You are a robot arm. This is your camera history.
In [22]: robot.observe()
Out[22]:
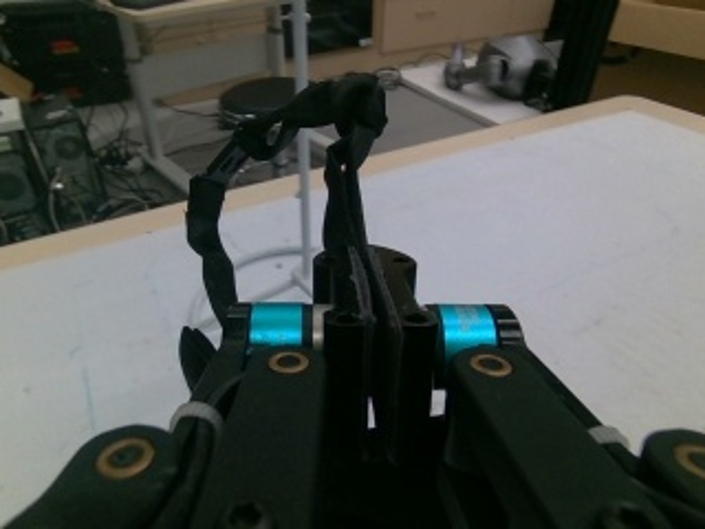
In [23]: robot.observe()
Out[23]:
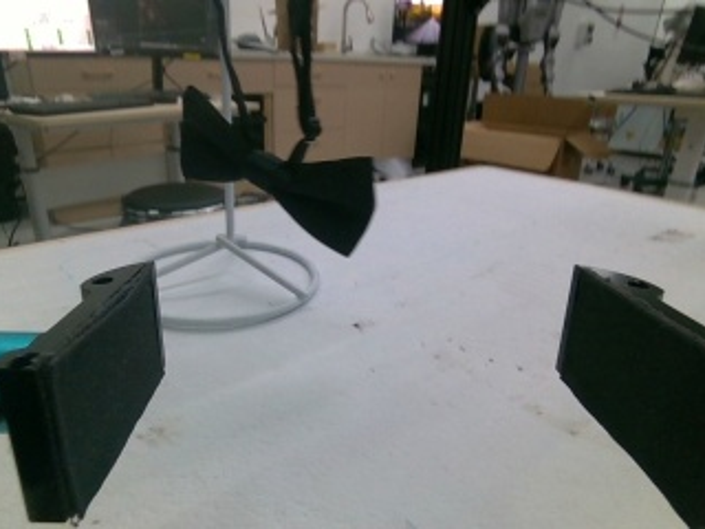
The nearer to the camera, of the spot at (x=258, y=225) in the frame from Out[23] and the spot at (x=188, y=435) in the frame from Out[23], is the spot at (x=188, y=435) in the frame from Out[23].
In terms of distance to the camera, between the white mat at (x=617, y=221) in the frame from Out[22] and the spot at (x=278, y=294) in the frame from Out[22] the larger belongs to the white mat at (x=617, y=221) in the frame from Out[22].
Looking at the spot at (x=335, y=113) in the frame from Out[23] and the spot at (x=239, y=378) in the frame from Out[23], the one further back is the spot at (x=335, y=113) in the frame from Out[23].
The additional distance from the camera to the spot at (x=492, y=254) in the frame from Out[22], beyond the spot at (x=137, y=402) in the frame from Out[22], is 12 cm.
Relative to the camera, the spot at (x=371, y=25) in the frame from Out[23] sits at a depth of 355 cm.
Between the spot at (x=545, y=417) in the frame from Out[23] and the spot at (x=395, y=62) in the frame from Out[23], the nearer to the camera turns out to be the spot at (x=545, y=417) in the frame from Out[23].
